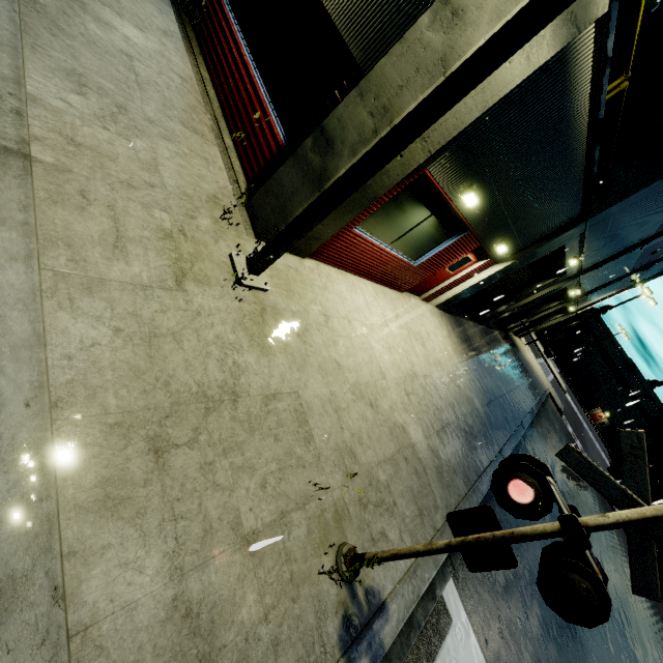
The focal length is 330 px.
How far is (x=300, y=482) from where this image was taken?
11.8 feet

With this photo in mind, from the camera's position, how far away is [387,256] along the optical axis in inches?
300

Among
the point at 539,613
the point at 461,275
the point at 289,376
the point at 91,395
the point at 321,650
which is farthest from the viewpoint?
the point at 461,275

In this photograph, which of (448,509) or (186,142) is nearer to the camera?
(186,142)

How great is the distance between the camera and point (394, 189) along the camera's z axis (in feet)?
18.1

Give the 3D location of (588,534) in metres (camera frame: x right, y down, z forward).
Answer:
(1.88, 1.48, 2.42)

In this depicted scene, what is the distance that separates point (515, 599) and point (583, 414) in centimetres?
6654

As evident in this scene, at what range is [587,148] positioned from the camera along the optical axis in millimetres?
6371

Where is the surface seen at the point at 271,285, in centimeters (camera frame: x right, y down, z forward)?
(-89, -69, 493)

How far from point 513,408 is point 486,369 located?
84.9 inches

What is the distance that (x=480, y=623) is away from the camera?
5328mm

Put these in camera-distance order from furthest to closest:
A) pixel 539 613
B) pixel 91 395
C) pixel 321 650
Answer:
pixel 539 613 > pixel 321 650 > pixel 91 395

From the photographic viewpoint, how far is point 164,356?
3.08m

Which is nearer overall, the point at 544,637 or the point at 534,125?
the point at 534,125

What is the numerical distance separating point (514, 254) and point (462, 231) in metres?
3.56

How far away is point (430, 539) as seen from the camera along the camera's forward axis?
16.1ft

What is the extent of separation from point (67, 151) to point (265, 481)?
386 cm

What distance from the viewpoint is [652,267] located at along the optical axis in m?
22.5

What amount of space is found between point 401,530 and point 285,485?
2105mm

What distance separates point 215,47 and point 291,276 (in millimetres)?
5515

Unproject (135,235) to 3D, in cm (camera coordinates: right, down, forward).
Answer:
(-206, -101, 348)

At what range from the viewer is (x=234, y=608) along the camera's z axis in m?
2.54

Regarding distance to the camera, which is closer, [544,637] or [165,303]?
[165,303]
